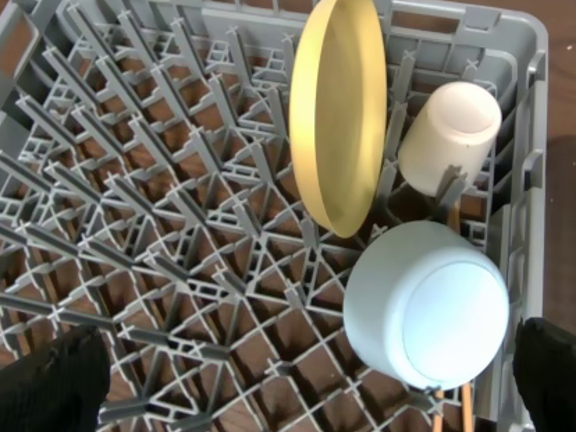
- gripper lateral delta to the yellow plate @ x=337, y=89: right 1 inch
- the yellow plate forward distance from tips along the approach axis: 12 inches
